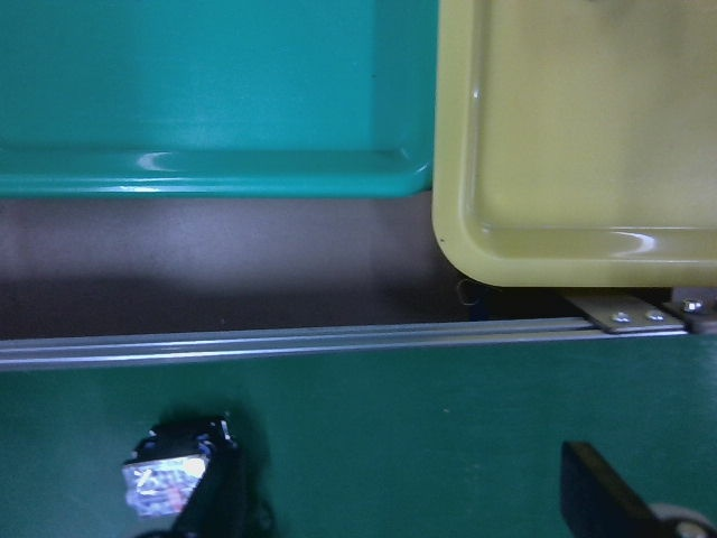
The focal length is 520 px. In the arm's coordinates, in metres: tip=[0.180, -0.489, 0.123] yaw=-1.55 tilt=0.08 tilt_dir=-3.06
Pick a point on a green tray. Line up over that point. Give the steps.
Green tray: at (160, 98)
Going straight down, the gripper lands at: (388, 378)
Offset right in the image ≈ -0.106 m
Offset up in the image ≈ 0.123 m
Image right, in the arm's axes = (cos(yaw), sin(yaw)) = (cos(-1.55), sin(-1.55)) = (0.021, -1.000)
Image up, in the arm's axes = (-sin(yaw), cos(yaw)) = (1.000, 0.021)
Move = offset right × image right + offset up × image up = -0.106 × (0.021, -1.000) + 0.123 × (1.000, 0.021) = (0.121, 0.109) m
Goal = tip + move = (0.180, -0.489) + (0.121, 0.109) = (0.301, -0.380) m
Distance to move = √(0.121² + 0.109²) = 0.163 m
Lined up before the move (within 0.02 m)? 0.163 ≥ 0.02, so no
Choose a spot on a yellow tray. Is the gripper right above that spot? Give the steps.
Yellow tray: at (576, 174)
Going straight down, the gripper lands at: (388, 378)
Offset right in the image ≈ 0.101 m
Offset up in the image ≈ 0.081 m
Image right, in the arm's axes = (cos(yaw), sin(yaw)) = (cos(-1.55), sin(-1.55)) = (0.021, -1.000)
Image up, in the arm's axes = (-sin(yaw), cos(yaw)) = (1.000, 0.021)
Move = offset right × image right + offset up × image up = 0.101 × (0.021, -1.000) + 0.081 × (1.000, 0.021) = (0.083, -0.099) m
Goal = tip + move = (0.180, -0.489) + (0.083, -0.099) = (0.263, -0.588) m
Distance to move = √(0.083² + (-0.099)²) = 0.129 m
Lined up (within 0.02 m)? 0.129 ≥ 0.02, so no
